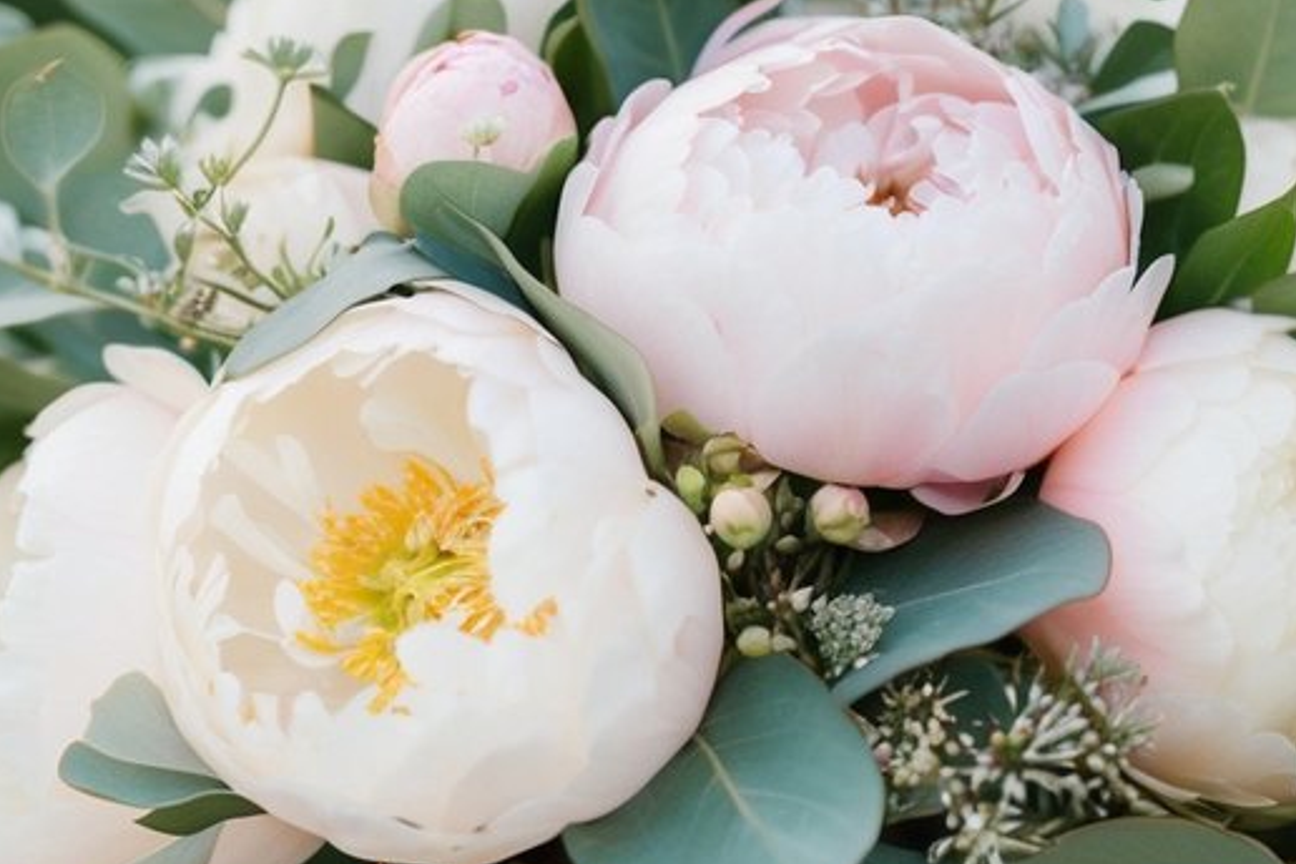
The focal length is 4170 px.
I want to know how far the cream peony at pixel 862,257 is from the camera.
A: 34 cm B: 49 cm C: 70 cm D: 101 cm
Answer: C
Please tell me the depth of the white peony at pixel 428,586 as seen from the camera.
A: 36 cm B: 51 cm C: 71 cm
Answer: C
Report the depth value at the spot at 812,249.
A: 40 cm B: 13 cm C: 70 cm D: 23 cm
Answer: C
i need the depth for the spot at 772,315
A: 41 cm B: 24 cm C: 71 cm
Answer: C
For this image, determine the depth of the spot at 470,375.
A: 70 cm B: 604 cm C: 144 cm D: 295 cm
Answer: A
